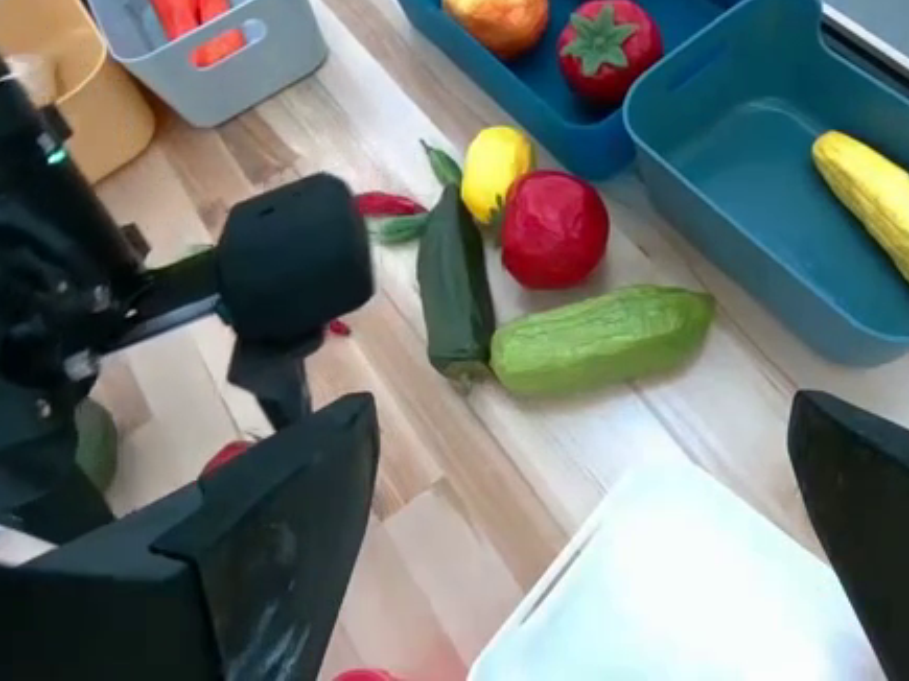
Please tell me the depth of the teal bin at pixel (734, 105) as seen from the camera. ~44.6 cm.
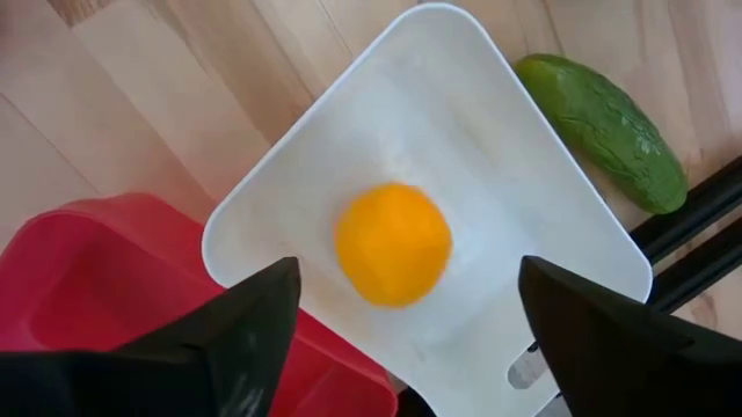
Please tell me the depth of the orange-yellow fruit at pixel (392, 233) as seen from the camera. ~20.4 cm.
